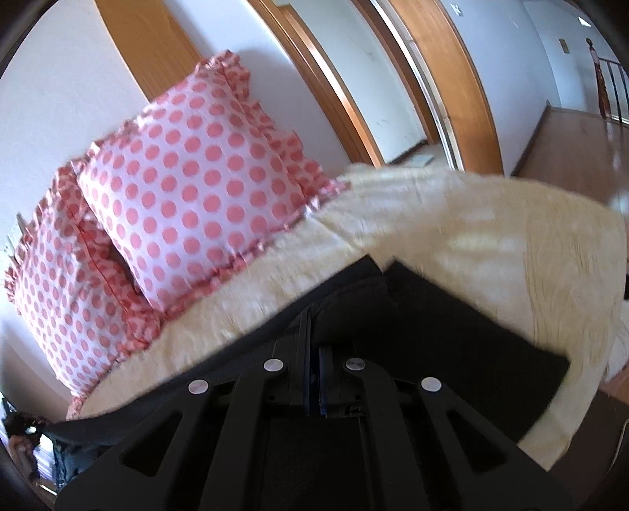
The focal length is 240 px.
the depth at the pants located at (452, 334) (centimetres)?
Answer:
12 cm
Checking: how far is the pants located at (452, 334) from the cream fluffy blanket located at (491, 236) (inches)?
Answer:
4 in
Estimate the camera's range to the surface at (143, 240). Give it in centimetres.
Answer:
34 cm
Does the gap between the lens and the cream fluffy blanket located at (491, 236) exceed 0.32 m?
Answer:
No
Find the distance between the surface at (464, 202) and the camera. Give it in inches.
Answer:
9 in
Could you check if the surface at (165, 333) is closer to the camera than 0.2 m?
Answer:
No
